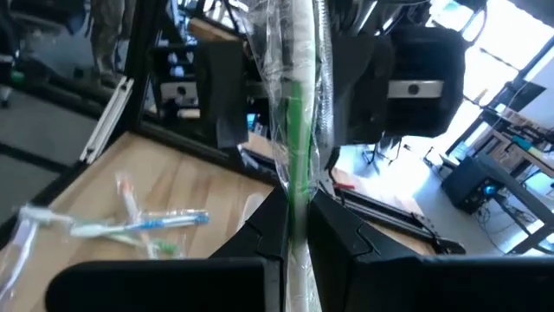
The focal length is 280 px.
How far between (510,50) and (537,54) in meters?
0.260

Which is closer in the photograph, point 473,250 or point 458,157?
point 473,250

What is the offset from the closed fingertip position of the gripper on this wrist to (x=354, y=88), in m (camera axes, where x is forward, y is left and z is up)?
(0.043, -0.032, 0.053)

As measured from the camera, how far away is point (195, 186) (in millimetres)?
495

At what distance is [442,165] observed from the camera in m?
3.771

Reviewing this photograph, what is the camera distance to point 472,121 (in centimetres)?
359.7

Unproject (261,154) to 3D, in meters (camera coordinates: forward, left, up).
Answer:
(0.647, 0.032, -0.002)

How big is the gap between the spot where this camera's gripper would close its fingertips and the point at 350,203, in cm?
55.2

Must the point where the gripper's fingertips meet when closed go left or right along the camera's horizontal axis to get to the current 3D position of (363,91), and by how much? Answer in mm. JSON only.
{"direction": "right", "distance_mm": 37}

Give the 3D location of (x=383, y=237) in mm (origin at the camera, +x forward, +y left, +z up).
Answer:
(68, -26, -20)

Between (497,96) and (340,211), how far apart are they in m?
4.367

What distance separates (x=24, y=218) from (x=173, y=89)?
0.287m

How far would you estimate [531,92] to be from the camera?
326.7cm

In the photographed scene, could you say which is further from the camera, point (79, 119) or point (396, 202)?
point (396, 202)

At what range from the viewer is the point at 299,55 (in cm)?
8.6

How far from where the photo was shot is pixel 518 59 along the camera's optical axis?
3.343 meters

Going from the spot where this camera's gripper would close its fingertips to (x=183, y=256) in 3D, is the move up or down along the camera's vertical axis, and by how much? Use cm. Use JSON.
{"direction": "down", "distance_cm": 11.9}

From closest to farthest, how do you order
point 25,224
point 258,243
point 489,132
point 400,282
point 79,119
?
point 400,282 → point 258,243 → point 25,224 → point 79,119 → point 489,132

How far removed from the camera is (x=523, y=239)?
2759mm

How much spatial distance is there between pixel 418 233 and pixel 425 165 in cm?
367.1

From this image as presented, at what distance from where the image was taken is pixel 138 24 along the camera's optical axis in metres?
0.428

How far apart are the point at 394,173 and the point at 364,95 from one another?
334.4cm

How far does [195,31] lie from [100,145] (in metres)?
1.146

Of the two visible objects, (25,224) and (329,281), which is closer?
(329,281)

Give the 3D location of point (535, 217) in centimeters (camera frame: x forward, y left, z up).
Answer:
(278.9, -259.3, -64.2)

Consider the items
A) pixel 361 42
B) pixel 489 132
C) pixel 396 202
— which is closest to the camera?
pixel 361 42

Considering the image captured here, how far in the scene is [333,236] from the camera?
0.073 meters
